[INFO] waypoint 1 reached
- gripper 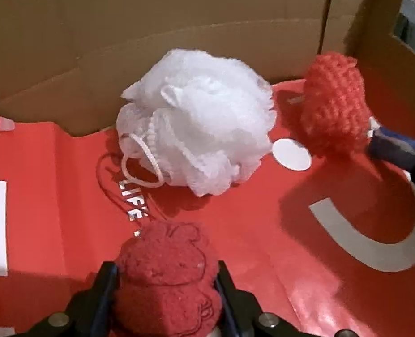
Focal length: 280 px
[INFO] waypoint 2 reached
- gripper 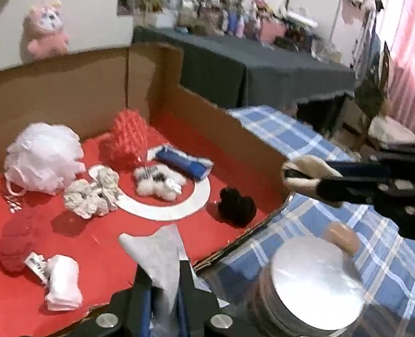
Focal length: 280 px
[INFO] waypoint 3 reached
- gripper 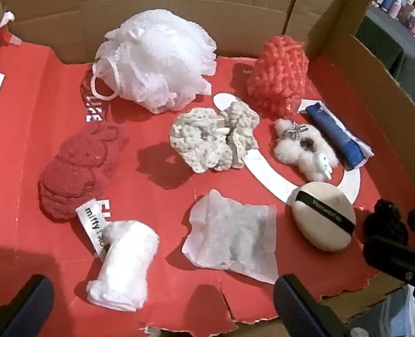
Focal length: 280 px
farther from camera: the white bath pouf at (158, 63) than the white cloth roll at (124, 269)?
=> yep
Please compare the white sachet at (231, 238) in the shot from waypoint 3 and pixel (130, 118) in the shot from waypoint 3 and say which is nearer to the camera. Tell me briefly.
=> That would be the white sachet at (231, 238) in the shot from waypoint 3.
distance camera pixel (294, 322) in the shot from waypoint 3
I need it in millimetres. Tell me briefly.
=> Approximately 86 mm.
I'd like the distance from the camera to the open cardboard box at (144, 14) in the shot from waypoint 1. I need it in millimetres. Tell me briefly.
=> 151 mm or so.
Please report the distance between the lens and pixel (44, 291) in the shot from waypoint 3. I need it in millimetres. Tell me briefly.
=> It's roughly 84 mm from the lens.
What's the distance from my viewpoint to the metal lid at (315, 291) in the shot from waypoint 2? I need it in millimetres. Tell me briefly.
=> Close to 114 mm.
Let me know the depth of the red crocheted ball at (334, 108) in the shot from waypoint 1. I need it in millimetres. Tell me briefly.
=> Maybe 178 mm.
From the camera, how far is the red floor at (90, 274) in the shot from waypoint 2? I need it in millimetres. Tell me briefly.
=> Looks like 214 mm.
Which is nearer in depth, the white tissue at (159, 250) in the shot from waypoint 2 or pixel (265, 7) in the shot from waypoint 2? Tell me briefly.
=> The nearer one is the white tissue at (159, 250) in the shot from waypoint 2.
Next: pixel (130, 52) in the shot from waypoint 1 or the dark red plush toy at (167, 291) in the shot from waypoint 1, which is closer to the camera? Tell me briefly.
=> That would be the dark red plush toy at (167, 291) in the shot from waypoint 1.
